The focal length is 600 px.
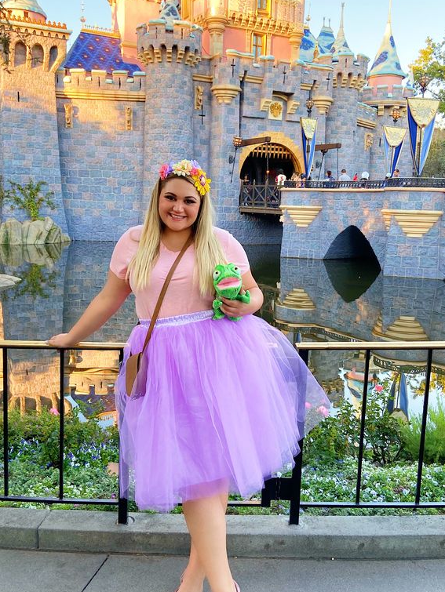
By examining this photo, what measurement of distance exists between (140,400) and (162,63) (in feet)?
72.0

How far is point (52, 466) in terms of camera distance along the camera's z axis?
3.40m

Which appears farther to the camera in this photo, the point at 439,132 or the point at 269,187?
the point at 439,132

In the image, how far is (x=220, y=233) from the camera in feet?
6.55

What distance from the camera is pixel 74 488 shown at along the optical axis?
2873mm

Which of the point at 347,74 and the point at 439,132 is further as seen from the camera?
the point at 439,132

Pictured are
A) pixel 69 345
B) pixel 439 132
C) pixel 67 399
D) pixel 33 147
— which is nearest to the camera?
pixel 69 345

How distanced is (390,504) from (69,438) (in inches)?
80.3

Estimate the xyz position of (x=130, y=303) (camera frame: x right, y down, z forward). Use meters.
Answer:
(-1.95, 0.15, 12.62)

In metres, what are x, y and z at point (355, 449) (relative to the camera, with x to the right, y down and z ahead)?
(0.91, 1.05, 4.08)

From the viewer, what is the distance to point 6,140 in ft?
70.7

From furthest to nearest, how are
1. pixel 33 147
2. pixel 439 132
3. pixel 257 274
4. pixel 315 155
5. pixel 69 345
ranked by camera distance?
pixel 439 132 > pixel 315 155 > pixel 33 147 > pixel 257 274 > pixel 69 345

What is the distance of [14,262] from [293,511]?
16.7 metres

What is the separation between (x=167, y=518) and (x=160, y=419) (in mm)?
778

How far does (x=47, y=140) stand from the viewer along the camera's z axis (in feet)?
72.4

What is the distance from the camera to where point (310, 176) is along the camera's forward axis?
76.8ft

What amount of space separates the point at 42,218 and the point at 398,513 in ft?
68.6

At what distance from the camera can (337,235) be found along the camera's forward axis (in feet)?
63.3

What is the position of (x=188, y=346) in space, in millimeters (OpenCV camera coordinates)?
(-106, 158, 1869)

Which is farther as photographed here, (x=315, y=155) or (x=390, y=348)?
(x=315, y=155)

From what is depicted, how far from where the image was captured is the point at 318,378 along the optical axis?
703 cm

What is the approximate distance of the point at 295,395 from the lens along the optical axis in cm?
215

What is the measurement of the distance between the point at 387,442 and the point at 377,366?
4.16 m
